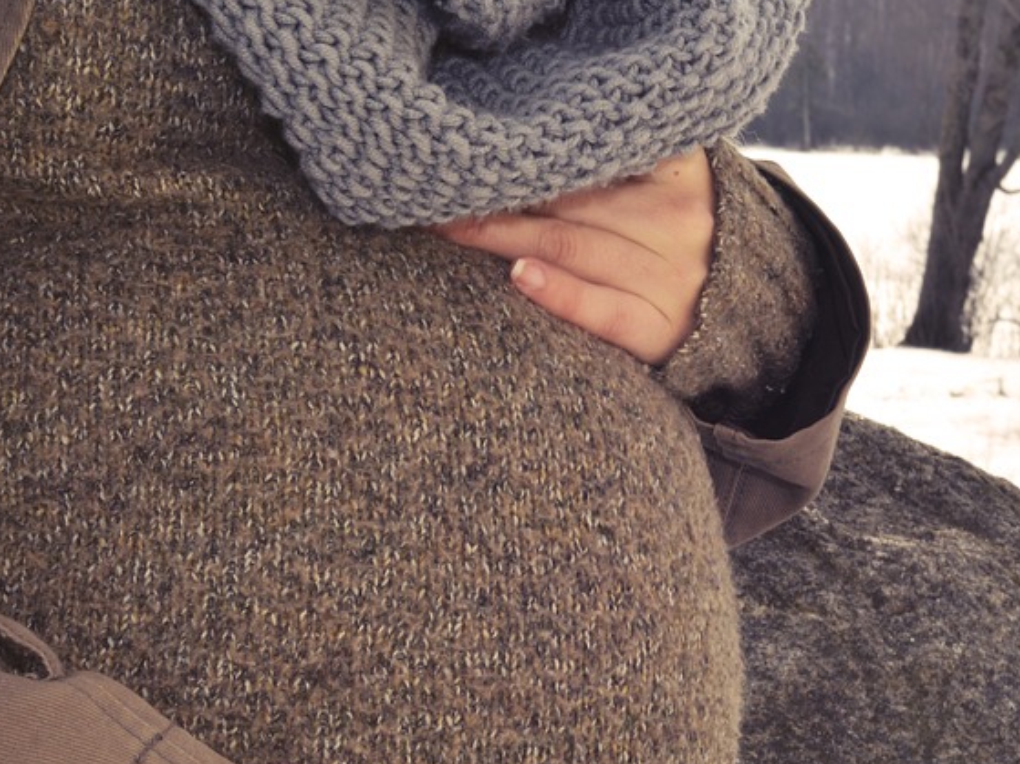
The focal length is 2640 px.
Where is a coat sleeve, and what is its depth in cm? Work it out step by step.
Position in the image: (770, 345)
Endpoints: (763, 531), (774, 166)
Size in the image = √((774 − 763)² + (531 − 166)²) = 365 px
Actual size ≈ 15.7 cm
Depth = focal length × actual size ÷ size in the image = 2640 × 15.7 ÷ 365 = 113.6 cm
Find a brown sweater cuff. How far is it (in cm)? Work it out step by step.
Position in the image: (745, 299)
Endpoints: (730, 420), (756, 168)
Size in the image = √((756 − 730)² + (420 − 168)²) = 253 px
Actual size ≈ 10.6 cm
Depth = focal length × actual size ÷ size in the image = 2640 × 10.6 ÷ 253 = 110.6 cm
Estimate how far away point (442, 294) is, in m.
0.973
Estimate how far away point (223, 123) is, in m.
0.951
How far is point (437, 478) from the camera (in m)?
0.938
